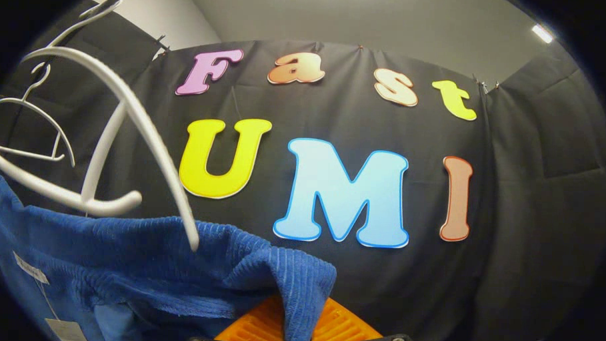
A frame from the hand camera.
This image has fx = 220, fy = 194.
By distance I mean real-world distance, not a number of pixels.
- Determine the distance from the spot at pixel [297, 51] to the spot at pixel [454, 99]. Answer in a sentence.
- The spot at pixel [454, 99] lies at a distance from the spot at pixel [297, 51] of about 719 millimetres.
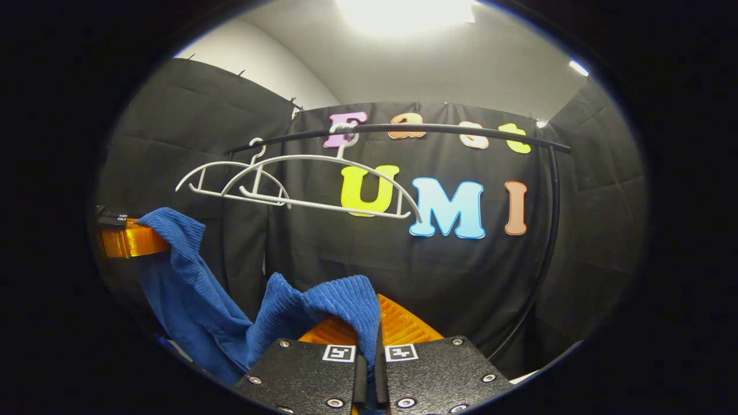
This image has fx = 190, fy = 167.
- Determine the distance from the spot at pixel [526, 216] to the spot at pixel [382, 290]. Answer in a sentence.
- The spot at pixel [382, 290] lies at a distance from the spot at pixel [526, 216] of about 834 millimetres.
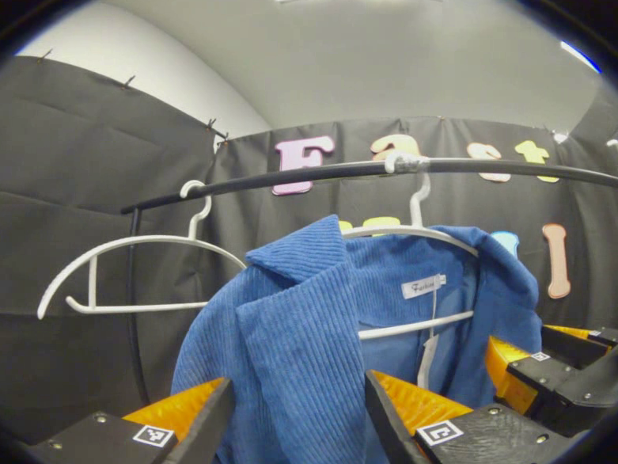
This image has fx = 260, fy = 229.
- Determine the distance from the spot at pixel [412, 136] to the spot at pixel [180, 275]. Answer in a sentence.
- The spot at pixel [180, 275] lies at a distance from the spot at pixel [412, 136] of about 1251 millimetres.
